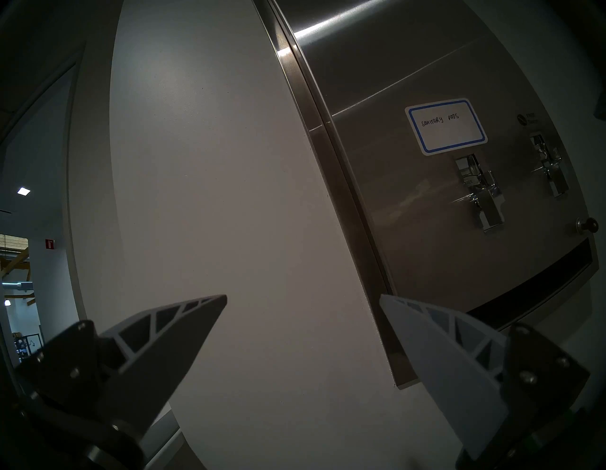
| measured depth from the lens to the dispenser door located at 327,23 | 25.2 centimeters |
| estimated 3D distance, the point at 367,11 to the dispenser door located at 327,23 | 6.3 centimeters |
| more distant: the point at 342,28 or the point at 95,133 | the point at 95,133 |
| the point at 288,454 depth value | 24.5 centimeters |
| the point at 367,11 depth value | 25.4 centimeters |
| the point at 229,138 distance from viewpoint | 29.0 centimeters |
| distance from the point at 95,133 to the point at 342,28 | 82.8 centimeters |
